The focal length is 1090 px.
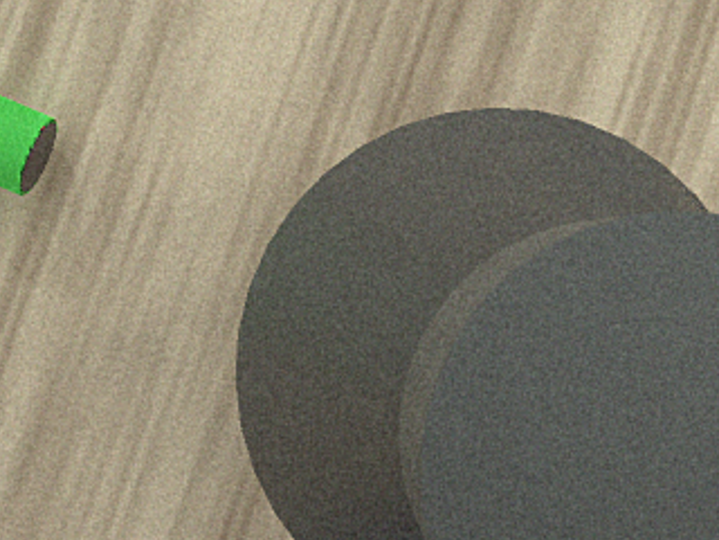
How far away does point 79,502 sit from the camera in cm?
24.2

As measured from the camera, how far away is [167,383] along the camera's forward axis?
243 mm

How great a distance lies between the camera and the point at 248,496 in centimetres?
24.4

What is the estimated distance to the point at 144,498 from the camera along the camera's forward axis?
0.243 meters

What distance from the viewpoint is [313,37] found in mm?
244

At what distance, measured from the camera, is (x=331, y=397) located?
0.316 ft

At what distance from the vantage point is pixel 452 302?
7.3 cm
